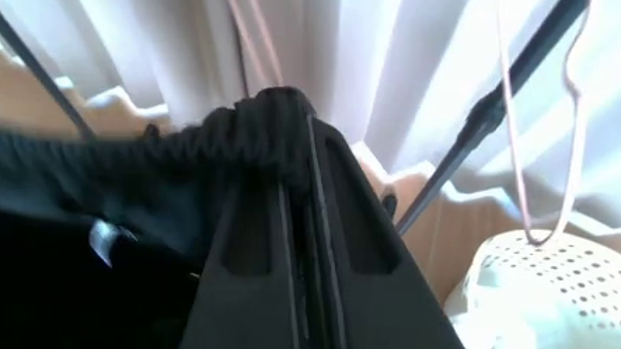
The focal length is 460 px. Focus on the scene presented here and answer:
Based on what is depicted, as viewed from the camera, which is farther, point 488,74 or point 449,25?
point 488,74

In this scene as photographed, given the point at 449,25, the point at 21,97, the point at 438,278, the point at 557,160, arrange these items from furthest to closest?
the point at 21,97
the point at 438,278
the point at 557,160
the point at 449,25

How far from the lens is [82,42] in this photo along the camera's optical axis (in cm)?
118.8

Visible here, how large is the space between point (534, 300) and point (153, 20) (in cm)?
114.5

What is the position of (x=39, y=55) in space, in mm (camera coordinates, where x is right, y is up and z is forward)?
(-823, 362, 1290)

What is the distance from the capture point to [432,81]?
0.909 metres

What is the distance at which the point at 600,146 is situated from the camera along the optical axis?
3.299 feet

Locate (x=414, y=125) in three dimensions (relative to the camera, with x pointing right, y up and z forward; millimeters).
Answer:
(233, 113, 1073)

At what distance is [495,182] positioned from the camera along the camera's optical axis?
4.219 ft

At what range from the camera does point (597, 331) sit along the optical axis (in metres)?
1.148

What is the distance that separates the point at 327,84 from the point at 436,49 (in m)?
0.261

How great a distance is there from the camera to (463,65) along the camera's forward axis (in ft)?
2.907

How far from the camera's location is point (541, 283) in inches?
48.01

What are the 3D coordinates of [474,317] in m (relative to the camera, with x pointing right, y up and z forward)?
(0.298, -0.262, 0.893)

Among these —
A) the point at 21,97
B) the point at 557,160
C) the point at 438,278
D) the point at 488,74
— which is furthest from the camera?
the point at 21,97

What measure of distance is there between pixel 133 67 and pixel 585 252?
3.791ft

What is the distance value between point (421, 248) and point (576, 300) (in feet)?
1.213

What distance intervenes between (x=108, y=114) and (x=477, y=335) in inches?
48.36

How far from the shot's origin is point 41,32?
3.843 feet

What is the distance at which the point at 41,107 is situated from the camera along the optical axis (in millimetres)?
1464

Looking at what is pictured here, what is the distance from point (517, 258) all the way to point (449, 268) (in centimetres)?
19.7

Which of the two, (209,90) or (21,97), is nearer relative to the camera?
(209,90)
